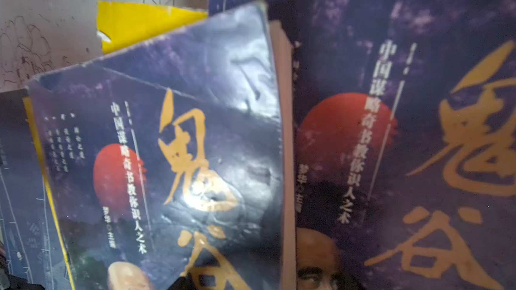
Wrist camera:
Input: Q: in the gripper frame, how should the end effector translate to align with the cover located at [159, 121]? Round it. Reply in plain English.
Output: Adjust 4 cm left and 7 cm up.
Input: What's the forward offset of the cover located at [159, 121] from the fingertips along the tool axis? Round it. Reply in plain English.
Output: 2 cm forward.
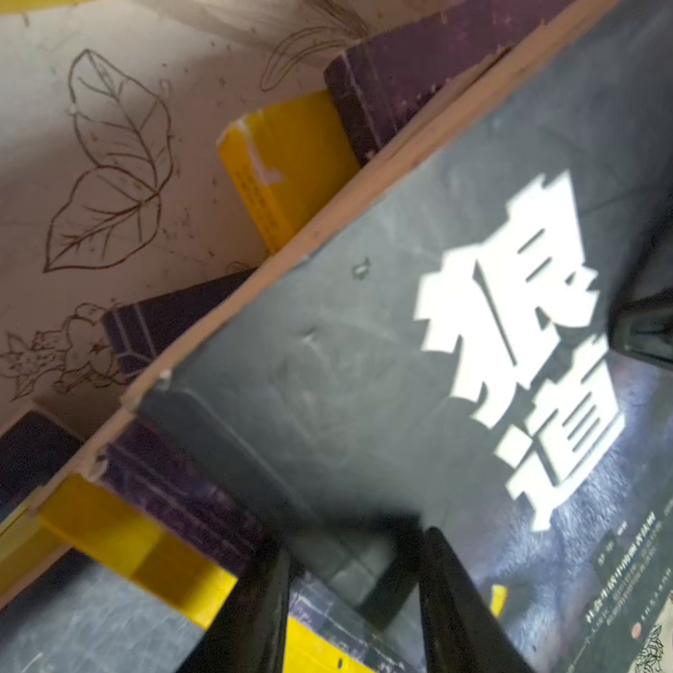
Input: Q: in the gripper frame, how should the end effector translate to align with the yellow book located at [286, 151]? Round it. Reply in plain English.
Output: Adjust 2 cm left and 8 cm up.
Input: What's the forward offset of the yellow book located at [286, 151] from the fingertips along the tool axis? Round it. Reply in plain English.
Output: 6 cm forward.
